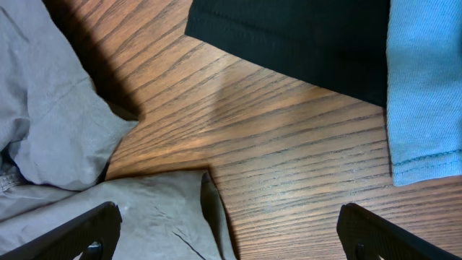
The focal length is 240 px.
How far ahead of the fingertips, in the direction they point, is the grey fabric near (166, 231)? 7.8 centimeters
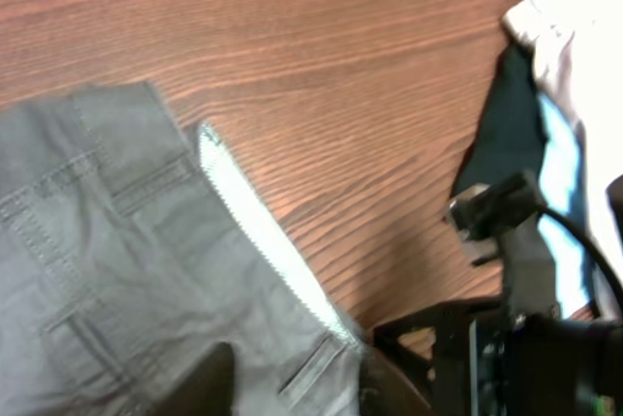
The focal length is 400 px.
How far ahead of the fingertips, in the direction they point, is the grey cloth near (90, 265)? 12.4 centimeters
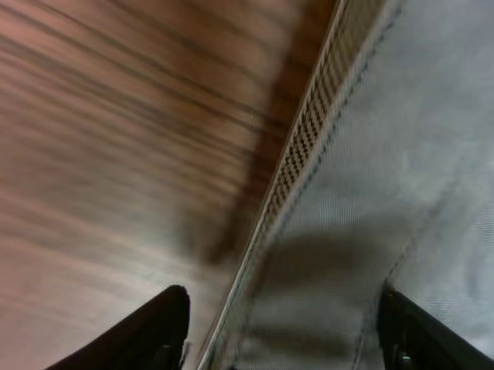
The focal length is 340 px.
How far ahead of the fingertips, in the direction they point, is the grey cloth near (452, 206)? 2.1 centimeters
